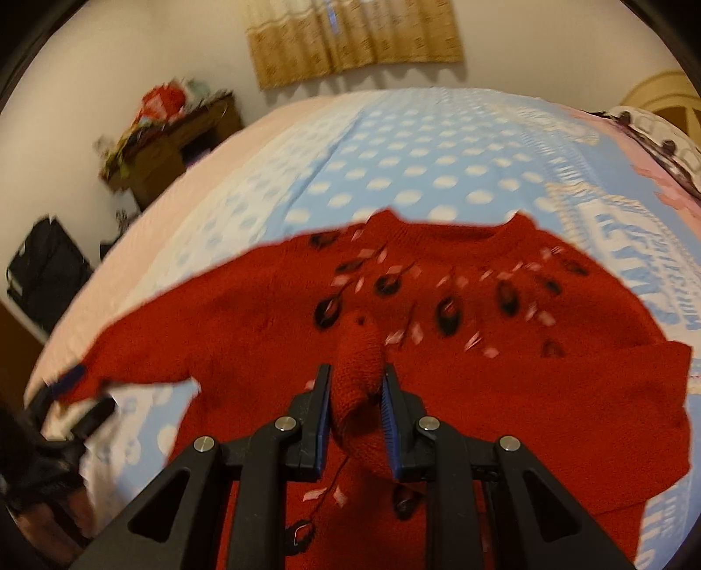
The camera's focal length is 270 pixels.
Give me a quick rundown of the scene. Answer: A long-sleeved knit garment is laid out on a bed with a polka-dot cover, and the gripper is holding a bunched-up fold of it. Behind the bed there's a curtain on the far wall and a dark wooden piece of furniture with items piled on top. A dark bag-like item sits off to the left.
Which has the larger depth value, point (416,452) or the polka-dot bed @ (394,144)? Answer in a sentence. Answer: Comparing the polka-dot bed @ (394,144) and point (416,452), the more distant object is the polka-dot bed @ (394,144).
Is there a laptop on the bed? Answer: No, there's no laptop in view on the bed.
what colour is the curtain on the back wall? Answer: It's a yellowish beige.
